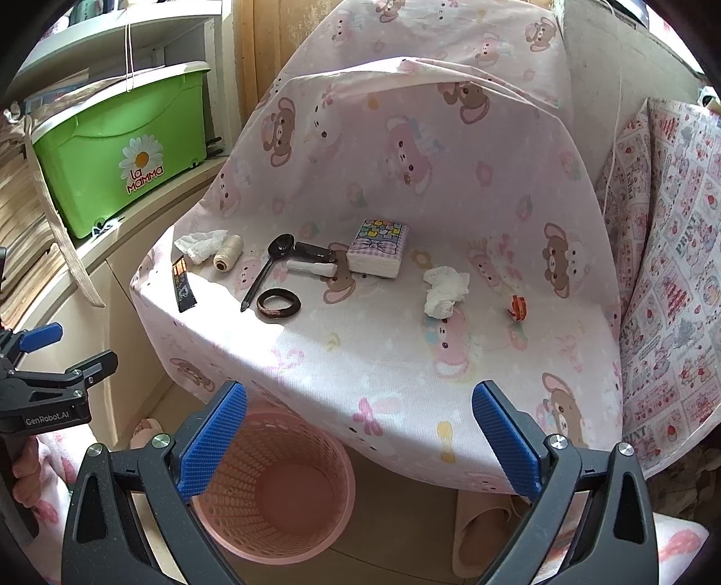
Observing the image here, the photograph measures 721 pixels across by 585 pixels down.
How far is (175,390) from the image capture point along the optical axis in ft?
2.008

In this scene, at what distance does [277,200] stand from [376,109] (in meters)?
0.183

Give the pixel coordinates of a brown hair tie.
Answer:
[278,305]

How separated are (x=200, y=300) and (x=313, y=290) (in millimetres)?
123

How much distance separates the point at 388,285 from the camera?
0.277 meters

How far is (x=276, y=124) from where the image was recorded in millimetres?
309

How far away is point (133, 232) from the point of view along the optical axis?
1.330ft

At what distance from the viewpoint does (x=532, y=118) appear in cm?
19.0

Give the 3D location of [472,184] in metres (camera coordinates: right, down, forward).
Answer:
(0.119, -0.127, 0.258)

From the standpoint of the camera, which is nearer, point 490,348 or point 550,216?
point 490,348

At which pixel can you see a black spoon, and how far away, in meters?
(266, 270), 0.283 meters

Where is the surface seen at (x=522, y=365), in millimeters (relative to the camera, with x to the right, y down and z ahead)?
(141, 54, 208)

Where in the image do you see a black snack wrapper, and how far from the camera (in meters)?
(184, 288), 0.261 meters

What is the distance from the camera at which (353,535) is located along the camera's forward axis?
0.406 metres

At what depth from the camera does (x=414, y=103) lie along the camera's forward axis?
0.224 metres

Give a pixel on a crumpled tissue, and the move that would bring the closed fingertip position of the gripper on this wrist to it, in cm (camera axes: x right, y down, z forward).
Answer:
(201, 243), offset (-20.3, -11.3, 17.6)

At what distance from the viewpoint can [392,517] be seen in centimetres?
43.3

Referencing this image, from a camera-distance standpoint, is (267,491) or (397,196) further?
(267,491)

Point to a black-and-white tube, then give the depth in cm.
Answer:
(313, 261), 29.9 cm

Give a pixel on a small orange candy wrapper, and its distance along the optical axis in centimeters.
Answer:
[518,308], 23.1 centimeters

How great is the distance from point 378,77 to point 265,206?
227 millimetres

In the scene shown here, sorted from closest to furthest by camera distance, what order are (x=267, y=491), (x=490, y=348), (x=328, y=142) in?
(x=490, y=348), (x=328, y=142), (x=267, y=491)

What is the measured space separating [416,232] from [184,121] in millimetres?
597
